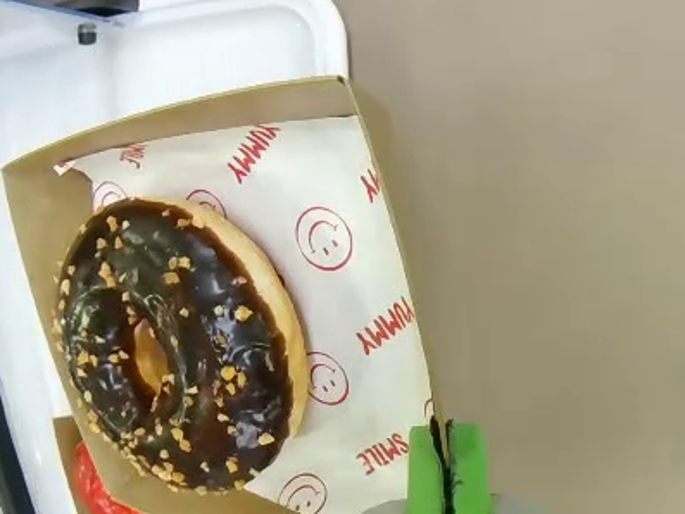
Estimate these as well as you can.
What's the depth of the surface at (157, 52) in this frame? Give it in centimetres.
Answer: roughly 37.6cm
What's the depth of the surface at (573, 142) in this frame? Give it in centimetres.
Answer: roughly 36.1cm
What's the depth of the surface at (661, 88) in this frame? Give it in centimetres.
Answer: roughly 34.6cm
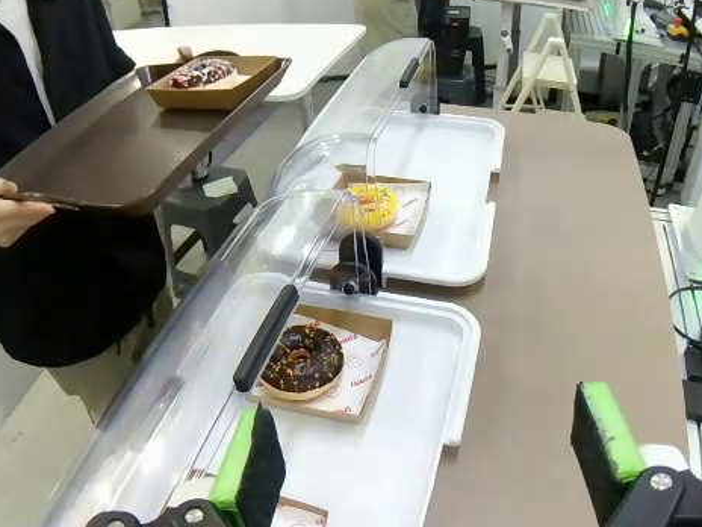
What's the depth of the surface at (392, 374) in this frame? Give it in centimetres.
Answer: roughly 57.5cm
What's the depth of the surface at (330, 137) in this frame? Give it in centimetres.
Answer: roughly 60.8cm
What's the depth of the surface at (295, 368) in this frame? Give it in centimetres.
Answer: roughly 55.7cm
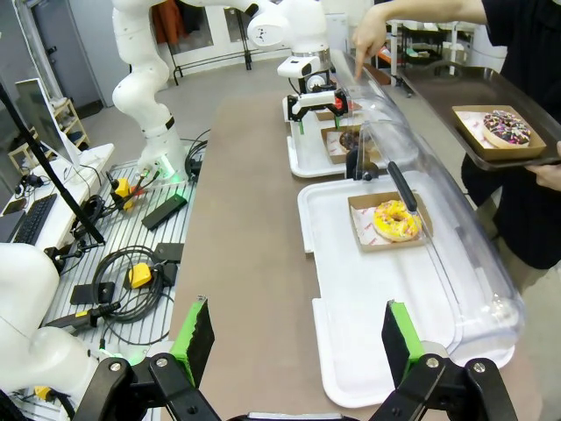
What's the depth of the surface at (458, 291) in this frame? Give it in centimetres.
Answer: roughly 30.6cm
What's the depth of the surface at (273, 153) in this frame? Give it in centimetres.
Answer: roughly 84.4cm
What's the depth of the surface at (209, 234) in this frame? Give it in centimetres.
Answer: roughly 66.4cm
